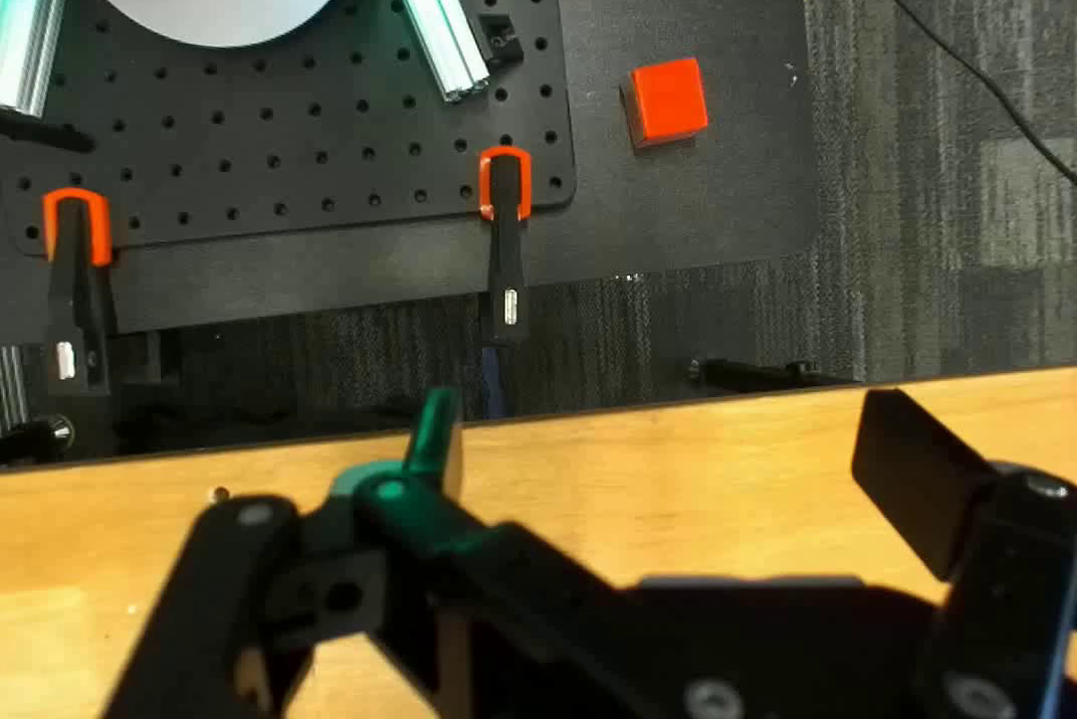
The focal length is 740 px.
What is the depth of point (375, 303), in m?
0.42
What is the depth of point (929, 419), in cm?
14.1
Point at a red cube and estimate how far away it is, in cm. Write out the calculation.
Position in the image: (670, 101)
Endpoints: (658, 64), (673, 141)
Apparent span = √((673 - 658)² + (141 - 64)²) = 78 px
Actual span ≈ 4.3 cm
Depth = focal length · actual span / apparent span = 740 · 4.3 / 78 = 40.8 cm
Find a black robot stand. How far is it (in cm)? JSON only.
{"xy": [309, 277], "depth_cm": 41.8}
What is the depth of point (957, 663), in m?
0.07
